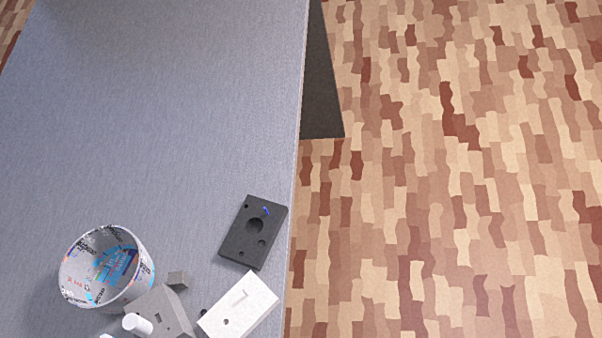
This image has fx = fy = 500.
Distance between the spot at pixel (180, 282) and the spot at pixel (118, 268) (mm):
163
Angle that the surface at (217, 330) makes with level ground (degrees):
0
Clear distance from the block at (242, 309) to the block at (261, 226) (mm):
8
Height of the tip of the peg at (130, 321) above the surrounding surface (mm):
58
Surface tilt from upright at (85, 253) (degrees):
8
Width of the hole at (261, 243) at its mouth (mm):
18
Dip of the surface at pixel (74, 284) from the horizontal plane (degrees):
82
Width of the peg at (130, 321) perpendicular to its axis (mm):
29
